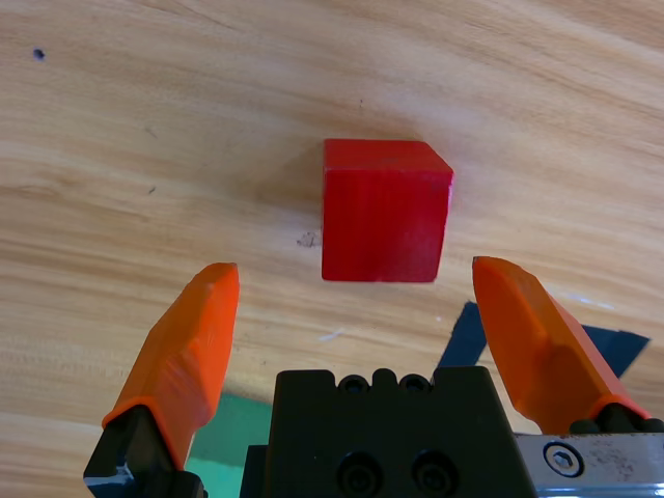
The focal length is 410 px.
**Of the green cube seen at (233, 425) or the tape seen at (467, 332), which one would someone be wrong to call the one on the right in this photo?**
the green cube

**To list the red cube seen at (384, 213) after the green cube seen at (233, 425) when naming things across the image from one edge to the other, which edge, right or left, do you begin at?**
left

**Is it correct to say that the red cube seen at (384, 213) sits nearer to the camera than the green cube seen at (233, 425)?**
yes

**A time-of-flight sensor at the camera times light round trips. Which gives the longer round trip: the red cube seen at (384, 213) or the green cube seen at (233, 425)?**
the green cube

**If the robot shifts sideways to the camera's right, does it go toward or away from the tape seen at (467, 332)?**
toward

